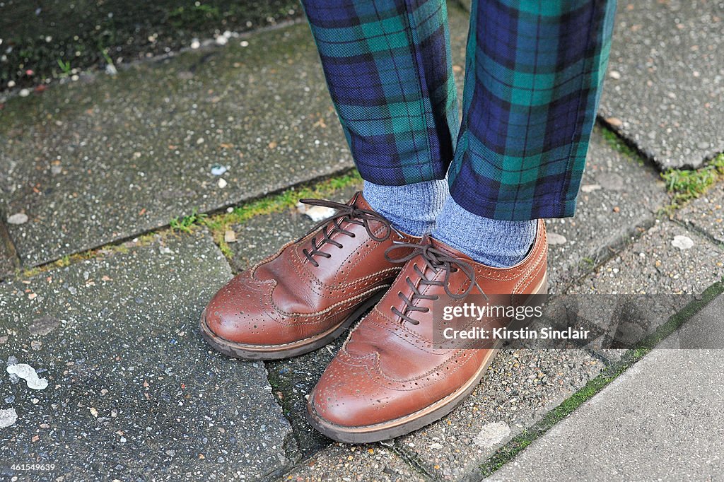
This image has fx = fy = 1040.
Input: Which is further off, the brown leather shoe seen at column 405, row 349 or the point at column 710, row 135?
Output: It's the point at column 710, row 135.
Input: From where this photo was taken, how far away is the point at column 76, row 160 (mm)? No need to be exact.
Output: The depth is 1315 mm.
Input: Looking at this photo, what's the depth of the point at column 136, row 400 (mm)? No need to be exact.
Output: About 1029 mm from the camera.
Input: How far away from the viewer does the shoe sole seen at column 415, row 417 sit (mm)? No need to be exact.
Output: Its depth is about 983 mm.
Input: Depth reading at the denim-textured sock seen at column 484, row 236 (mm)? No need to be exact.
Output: It's roughly 999 mm from the lens.
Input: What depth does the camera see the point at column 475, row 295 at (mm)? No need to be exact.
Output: Roughly 1018 mm.
